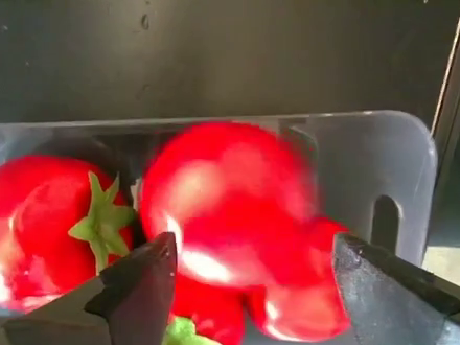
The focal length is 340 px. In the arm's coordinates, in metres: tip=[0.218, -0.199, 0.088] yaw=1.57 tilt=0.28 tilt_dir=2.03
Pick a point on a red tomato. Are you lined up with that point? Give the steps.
Red tomato: at (41, 199)
Where the gripper would land: (241, 229)
Gap right in the picture ≈ -0.071 m
Gap up in the picture ≈ 0.014 m
Picture right, in the arm's axes = (cos(yaw), sin(yaw)) = (cos(1.57), sin(1.57)) = (0.001, 1.000)
Picture up, in the arm's axes = (-sin(yaw), cos(yaw)) = (-1.000, 0.001)
Move = gap right · picture right + gap up · picture up = -0.071 · (0.001, 1.000) + 0.014 · (-1.000, 0.001) = (-0.014, -0.071) m
Goal = tip + move = (0.218, -0.199) + (-0.014, -0.071) = (0.204, -0.270) m
Distance to move = √((-0.014)² + (-0.071)²) = 0.072 m
Lined up (within 0.02 m)? 0.072 ≥ 0.02, so no
